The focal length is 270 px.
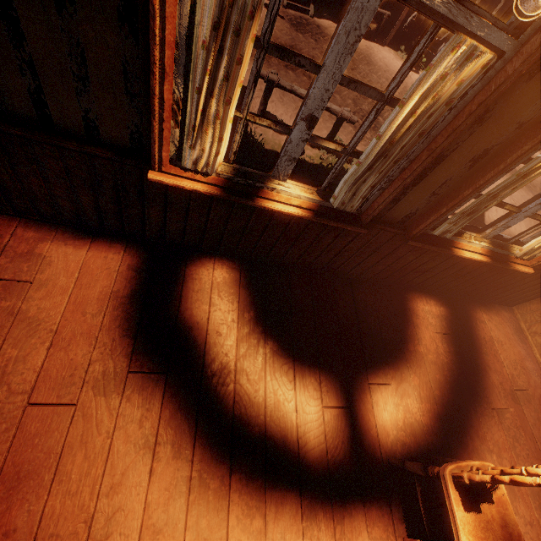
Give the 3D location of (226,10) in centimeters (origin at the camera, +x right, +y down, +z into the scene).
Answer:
(-17, -101, 105)

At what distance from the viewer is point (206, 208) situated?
2.00 meters

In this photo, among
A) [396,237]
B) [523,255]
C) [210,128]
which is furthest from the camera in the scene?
[523,255]

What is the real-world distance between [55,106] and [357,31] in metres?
1.51

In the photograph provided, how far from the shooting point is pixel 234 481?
1752 millimetres

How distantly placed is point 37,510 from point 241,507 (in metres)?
1.10

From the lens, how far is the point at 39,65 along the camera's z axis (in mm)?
1239

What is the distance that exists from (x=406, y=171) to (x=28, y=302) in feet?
8.62

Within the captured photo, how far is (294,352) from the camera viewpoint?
2.32m

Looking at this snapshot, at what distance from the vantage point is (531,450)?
2707 millimetres

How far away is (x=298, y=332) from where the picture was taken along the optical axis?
2.43m

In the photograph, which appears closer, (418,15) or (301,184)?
(301,184)

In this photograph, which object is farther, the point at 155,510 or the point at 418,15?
the point at 418,15

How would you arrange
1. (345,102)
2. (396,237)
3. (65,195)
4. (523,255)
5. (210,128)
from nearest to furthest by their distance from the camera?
(210,128) → (65,195) → (396,237) → (523,255) → (345,102)

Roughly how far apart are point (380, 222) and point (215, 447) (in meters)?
2.05

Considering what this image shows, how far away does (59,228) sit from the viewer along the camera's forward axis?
2131 millimetres

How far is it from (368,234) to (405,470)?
1.93 meters

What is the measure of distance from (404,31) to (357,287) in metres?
14.6

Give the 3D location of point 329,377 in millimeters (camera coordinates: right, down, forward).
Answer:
(505, 919, 2324)

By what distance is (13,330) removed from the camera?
5.67ft

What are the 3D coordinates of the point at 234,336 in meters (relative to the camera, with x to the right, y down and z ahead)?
(-0.29, 0.54, 2.21)

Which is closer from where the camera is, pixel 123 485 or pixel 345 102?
pixel 123 485

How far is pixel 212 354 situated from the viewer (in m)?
2.08
